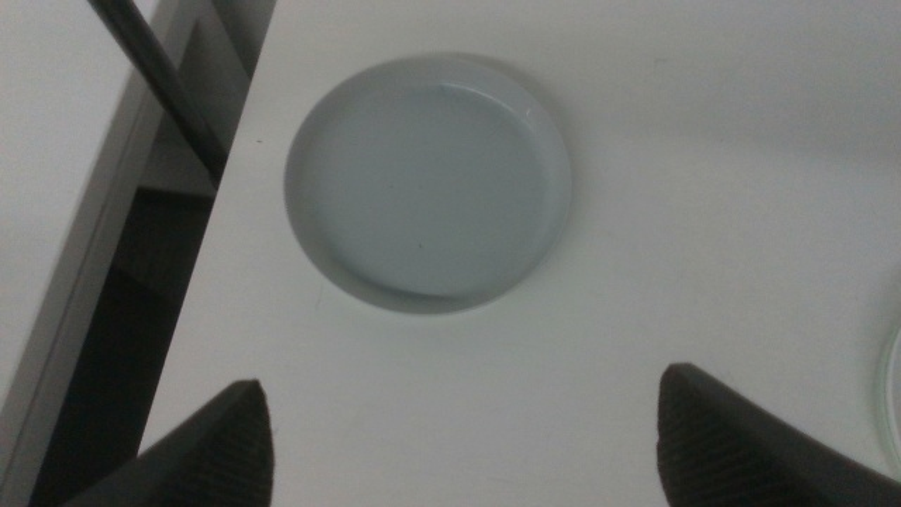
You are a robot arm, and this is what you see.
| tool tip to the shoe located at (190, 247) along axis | Not in the image |
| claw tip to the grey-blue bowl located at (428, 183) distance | 12.3 in |
